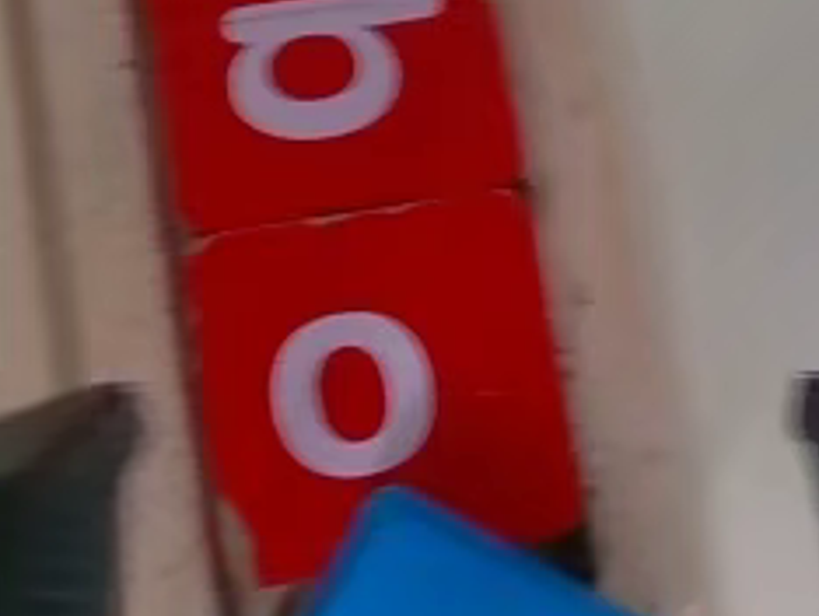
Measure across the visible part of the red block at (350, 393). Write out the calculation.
Physical span ≈ 3.0 cm
Edge pixels: (204, 417), (554, 362)
Span in pixels = √((554 − 204)² + (417 − 362)²) = 354 px
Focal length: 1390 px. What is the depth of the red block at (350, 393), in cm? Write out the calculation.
Distance = focal length × physical span / span in pixels = 1390 × 3.0 / 354 = 11.8 cm
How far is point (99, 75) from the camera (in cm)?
12.4
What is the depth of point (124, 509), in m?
0.119
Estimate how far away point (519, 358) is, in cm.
11.7
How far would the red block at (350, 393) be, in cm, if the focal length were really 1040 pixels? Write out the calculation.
Distance = focal length × physical span / span in pixels = 1040 × 3.0 / 354 = 8.8 cm
